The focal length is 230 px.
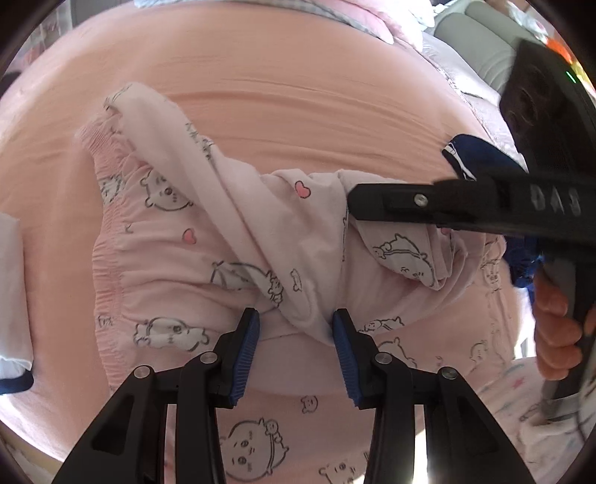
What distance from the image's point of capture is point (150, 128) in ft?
0.409

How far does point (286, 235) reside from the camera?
0.412ft

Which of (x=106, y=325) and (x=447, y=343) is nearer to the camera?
(x=106, y=325)

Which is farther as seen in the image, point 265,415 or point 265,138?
point 265,138

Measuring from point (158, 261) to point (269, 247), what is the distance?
0.208ft

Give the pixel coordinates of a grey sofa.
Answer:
[484, 22]

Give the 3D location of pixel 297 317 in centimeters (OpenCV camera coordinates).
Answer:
(0.1, 3.7, 12.0)

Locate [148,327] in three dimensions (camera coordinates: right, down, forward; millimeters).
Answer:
(-79, 42, 99)

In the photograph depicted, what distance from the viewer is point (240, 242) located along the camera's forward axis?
12.0cm

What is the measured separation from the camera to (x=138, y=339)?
9.4 cm

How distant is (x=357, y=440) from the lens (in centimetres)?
10.3

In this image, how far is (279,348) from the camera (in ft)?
0.390

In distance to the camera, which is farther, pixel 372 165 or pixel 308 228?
pixel 372 165

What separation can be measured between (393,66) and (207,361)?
1.662 ft

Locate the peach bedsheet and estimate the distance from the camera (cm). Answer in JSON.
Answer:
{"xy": [298, 74], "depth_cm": 19.9}

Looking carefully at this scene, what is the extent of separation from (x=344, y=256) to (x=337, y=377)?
75 millimetres

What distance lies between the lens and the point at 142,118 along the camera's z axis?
0.125 m

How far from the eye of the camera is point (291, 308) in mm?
121

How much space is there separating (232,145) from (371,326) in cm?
15.9
